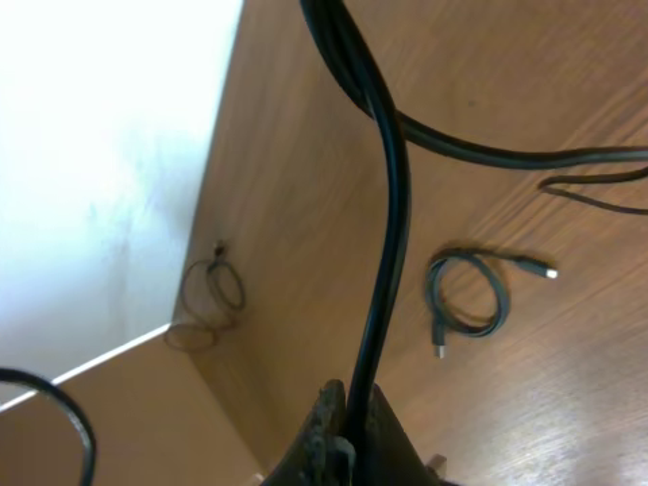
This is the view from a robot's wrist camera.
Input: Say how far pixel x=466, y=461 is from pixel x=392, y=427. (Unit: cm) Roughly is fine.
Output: Approximately 51 cm
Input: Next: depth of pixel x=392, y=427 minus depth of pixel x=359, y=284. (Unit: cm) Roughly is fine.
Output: Approximately -47 cm
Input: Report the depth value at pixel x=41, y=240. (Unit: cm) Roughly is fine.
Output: Approximately 65 cm
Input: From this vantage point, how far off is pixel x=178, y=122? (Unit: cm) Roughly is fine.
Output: Approximately 63 cm
